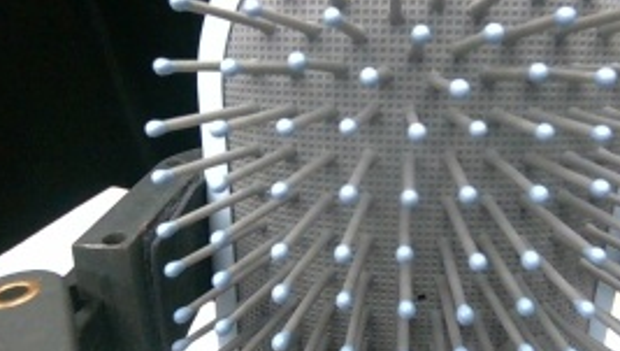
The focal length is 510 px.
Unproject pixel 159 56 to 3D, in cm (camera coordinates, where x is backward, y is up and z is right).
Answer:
(-133.8, 30.5, -38.1)

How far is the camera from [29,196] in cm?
110.8

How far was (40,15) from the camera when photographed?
1.090 meters

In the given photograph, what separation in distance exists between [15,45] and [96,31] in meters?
0.185

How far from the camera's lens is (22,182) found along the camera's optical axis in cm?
109.3

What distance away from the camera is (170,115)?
138.2 centimetres

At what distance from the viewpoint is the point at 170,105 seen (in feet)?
4.521

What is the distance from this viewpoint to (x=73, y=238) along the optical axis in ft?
1.477

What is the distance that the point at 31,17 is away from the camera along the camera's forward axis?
107.3 cm

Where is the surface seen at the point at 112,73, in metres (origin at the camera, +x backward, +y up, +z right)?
(-1.240, 0.241, -0.458)

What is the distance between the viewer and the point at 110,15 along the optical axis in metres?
1.219

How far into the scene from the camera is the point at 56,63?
112.8cm

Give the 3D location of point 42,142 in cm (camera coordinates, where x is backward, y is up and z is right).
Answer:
(-112.0, 6.9, -55.2)
